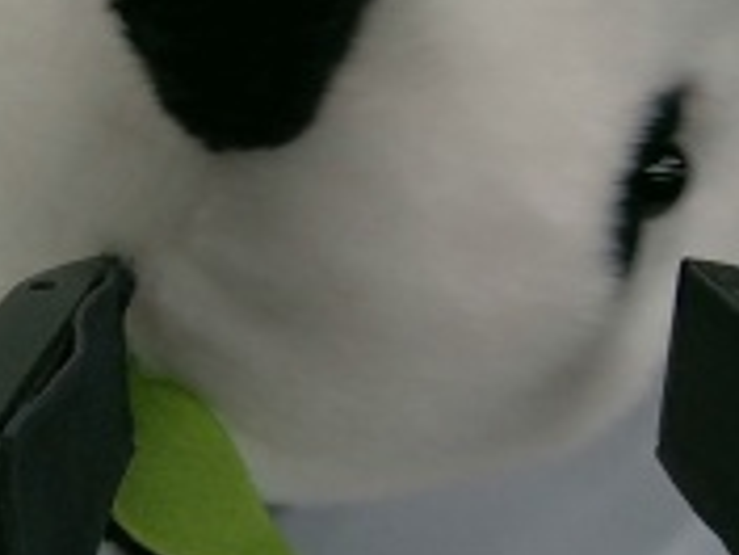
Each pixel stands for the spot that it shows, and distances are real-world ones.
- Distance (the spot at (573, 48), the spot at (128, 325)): 7 cm
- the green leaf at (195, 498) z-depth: 12 cm
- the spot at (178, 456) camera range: 12 cm
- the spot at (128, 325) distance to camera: 13 cm
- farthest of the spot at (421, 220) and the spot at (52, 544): the spot at (421, 220)
